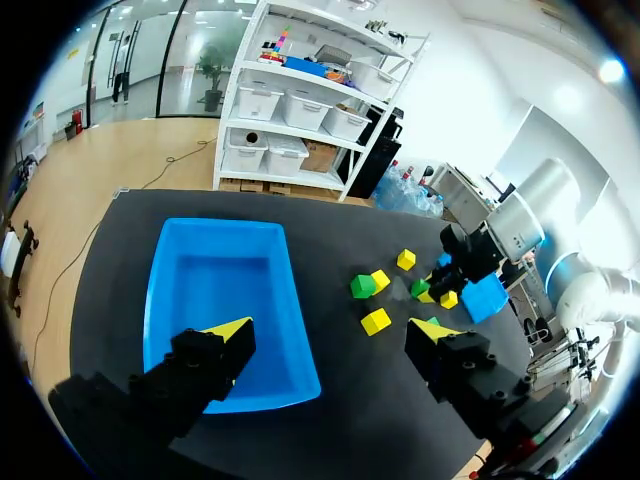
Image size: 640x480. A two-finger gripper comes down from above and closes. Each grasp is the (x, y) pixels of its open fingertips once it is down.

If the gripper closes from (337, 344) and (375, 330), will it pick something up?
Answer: No

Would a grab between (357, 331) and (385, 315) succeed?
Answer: Yes

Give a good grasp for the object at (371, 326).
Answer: [[361, 308], [383, 339]]

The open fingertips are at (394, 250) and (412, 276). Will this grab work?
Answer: Yes

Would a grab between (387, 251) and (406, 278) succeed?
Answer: No

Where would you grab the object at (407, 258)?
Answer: [[392, 255], [414, 269]]

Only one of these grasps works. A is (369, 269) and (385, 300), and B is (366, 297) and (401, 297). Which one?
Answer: A

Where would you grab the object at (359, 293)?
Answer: [[358, 272], [374, 305]]

